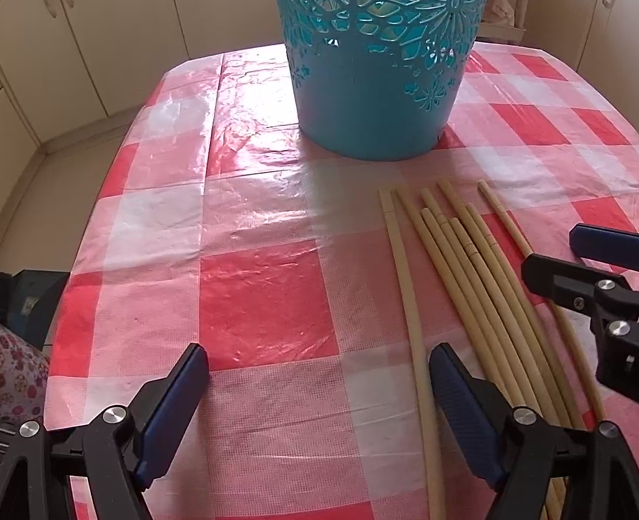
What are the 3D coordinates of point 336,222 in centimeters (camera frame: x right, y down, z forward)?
(0.8, -1.8, 16.0)

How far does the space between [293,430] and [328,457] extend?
0.016 m

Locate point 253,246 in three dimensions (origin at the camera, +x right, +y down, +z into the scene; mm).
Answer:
(-31, -7, 153)

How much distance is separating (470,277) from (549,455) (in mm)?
94

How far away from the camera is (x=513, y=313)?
0.418ft

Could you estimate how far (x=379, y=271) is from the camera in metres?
0.143

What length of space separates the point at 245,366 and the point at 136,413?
0.170 ft

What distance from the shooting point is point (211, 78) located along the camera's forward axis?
257mm

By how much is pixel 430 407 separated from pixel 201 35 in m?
1.086

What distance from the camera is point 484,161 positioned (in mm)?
185

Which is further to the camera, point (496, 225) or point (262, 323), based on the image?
point (496, 225)

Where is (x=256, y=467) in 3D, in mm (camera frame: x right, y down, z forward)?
(-22, 72, 98)

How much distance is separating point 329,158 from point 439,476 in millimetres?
169

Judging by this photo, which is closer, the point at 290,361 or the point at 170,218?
the point at 290,361

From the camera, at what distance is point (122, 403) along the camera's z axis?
108 mm

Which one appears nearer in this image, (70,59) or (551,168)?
(551,168)

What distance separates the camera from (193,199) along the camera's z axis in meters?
0.171

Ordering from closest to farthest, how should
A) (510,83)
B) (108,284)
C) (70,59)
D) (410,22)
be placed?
(410,22) → (108,284) → (510,83) → (70,59)

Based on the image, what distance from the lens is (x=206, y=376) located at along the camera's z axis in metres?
0.114

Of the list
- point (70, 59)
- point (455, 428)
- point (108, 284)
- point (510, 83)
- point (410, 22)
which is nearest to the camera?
point (455, 428)

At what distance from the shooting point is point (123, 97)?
904 millimetres

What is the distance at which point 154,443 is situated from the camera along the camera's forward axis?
67 millimetres
